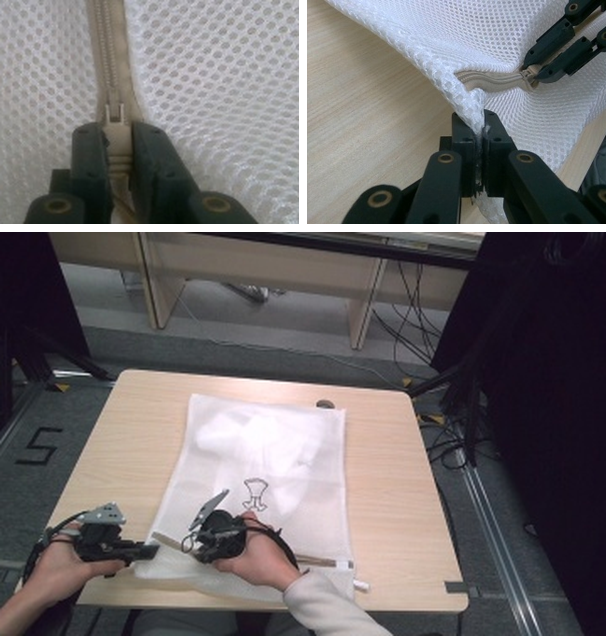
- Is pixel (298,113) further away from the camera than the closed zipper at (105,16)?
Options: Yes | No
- Yes
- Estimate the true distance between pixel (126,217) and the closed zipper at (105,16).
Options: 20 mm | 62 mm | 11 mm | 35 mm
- 62 mm
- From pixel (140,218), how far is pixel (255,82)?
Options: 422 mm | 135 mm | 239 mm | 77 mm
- 77 mm
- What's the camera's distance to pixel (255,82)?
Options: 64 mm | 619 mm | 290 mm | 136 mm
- 136 mm
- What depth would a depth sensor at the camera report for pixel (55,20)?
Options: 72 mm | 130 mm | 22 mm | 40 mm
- 130 mm
